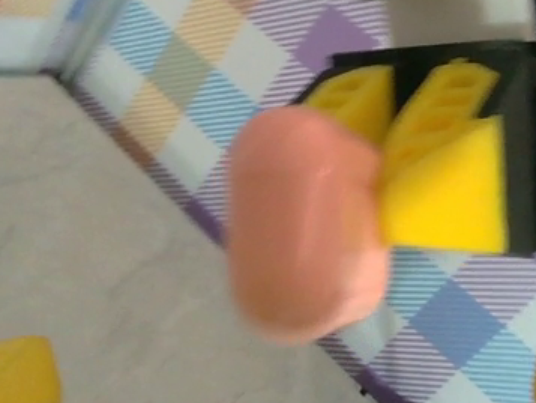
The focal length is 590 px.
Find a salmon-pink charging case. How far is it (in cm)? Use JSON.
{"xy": [308, 256], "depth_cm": 10.2}
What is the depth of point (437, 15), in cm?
20.6
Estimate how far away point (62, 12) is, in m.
0.876
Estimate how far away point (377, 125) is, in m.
0.176
